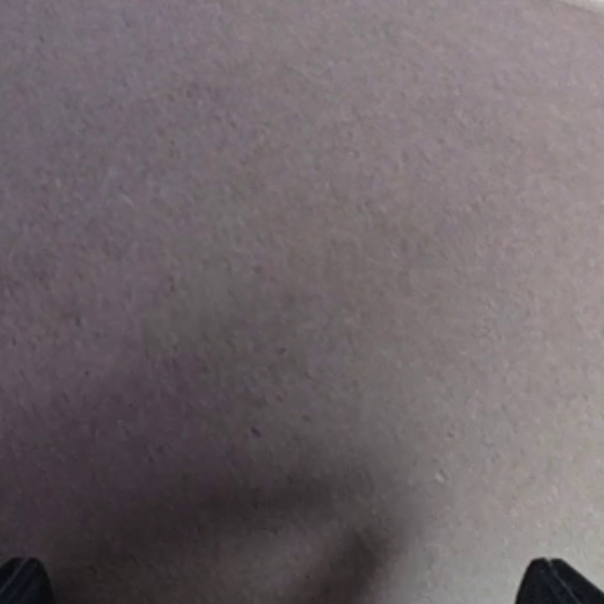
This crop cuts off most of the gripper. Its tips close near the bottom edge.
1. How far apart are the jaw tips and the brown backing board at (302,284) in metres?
0.062
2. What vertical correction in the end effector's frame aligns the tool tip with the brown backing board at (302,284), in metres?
up: 0.032
